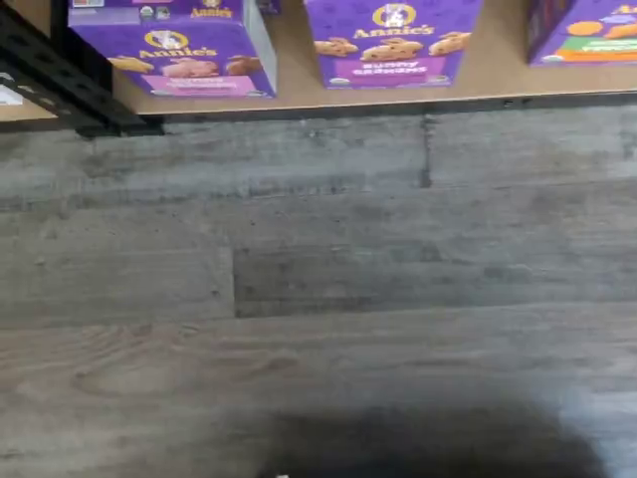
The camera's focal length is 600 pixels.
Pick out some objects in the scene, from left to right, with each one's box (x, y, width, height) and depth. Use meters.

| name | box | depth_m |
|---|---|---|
| black metal shelf | [0, 0, 162, 137] | 0.542 |
| purple snack box | [69, 0, 208, 98] | 0.511 |
| purple snack box | [306, 0, 177, 89] | 0.537 |
| purple snack box | [529, 0, 108, 66] | 0.558 |

